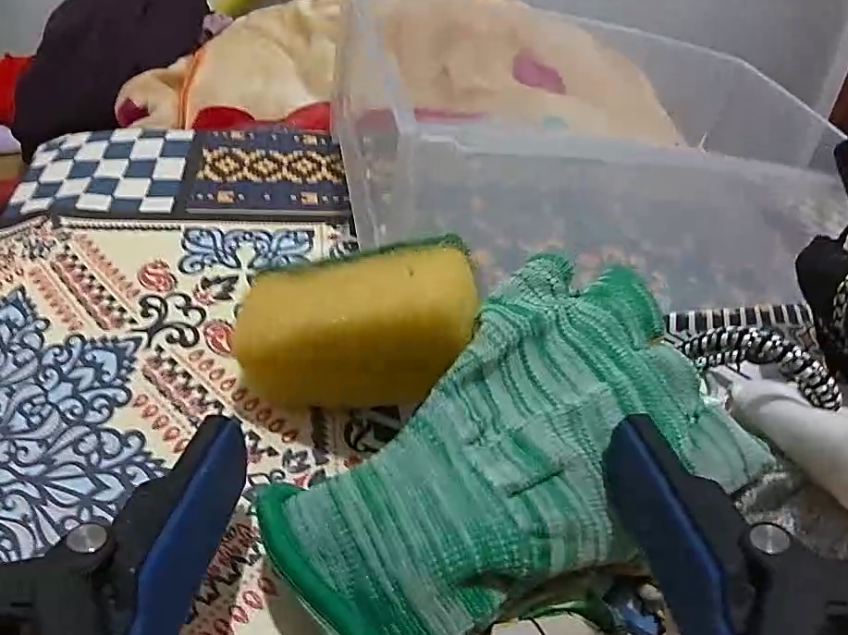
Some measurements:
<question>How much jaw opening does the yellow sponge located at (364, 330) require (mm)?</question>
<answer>38 mm</answer>
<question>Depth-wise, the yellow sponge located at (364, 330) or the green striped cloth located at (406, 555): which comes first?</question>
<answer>the green striped cloth</answer>
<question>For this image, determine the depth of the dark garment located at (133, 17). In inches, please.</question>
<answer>25.9 in</answer>
